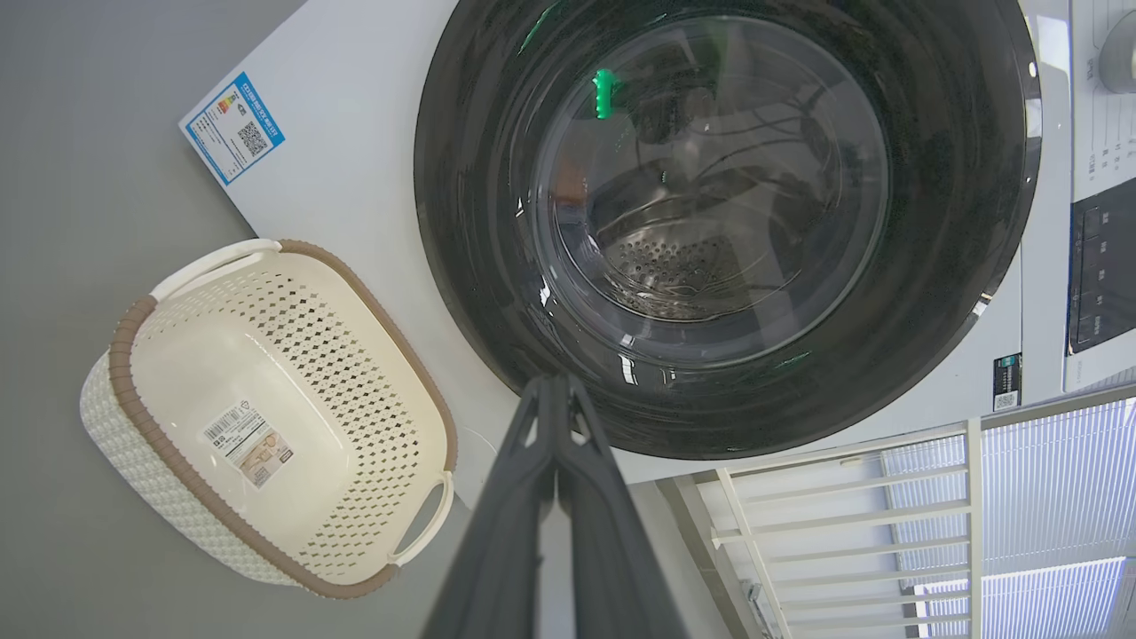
Does the basket at <266, 415> span less than 8 in in width?
A. No
B. Yes
=> A
For the washing machine at <712, 202>, the stationary target, which direction must the basket at <266, 415> be moved horizontally in the image?
A. right
B. left
=> A
Considering only the image's vertical axis, to reach the washing machine at <712, 202>, which way does the basket at <266, 415> need to move?
A. up
B. down
=> A
